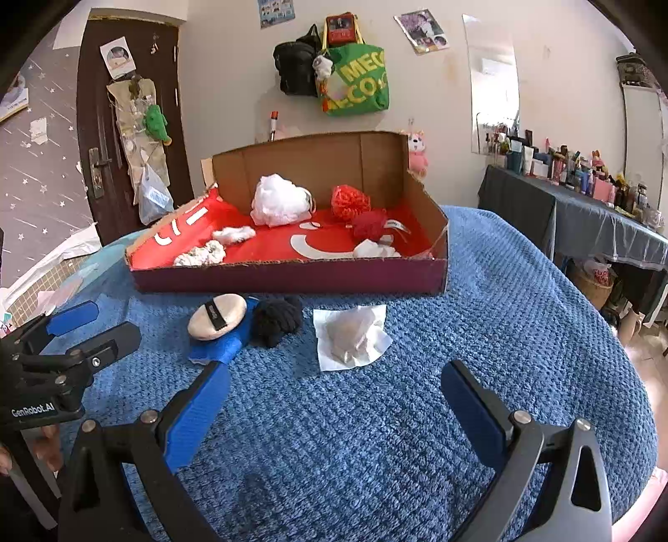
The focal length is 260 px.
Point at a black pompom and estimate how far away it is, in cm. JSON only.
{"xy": [274, 317], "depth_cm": 17.9}
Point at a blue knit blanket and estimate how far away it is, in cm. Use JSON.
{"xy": [307, 454], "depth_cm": 11.5}
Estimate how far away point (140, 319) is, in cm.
22.1
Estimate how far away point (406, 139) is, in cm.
33.3
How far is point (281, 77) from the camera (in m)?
0.913
